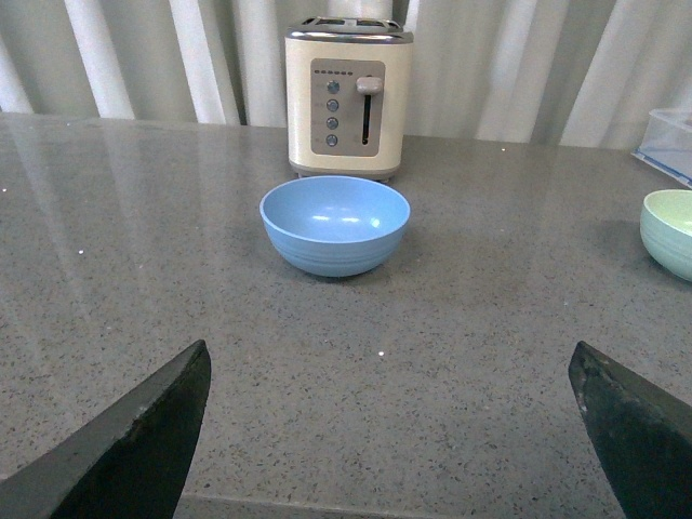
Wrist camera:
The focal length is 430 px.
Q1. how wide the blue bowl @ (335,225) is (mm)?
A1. 118 millimetres

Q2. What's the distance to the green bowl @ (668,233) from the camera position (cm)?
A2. 37.9 centimetres

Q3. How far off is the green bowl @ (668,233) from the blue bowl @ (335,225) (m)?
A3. 0.306 metres

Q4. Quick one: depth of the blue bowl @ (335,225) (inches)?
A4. 17.7 inches

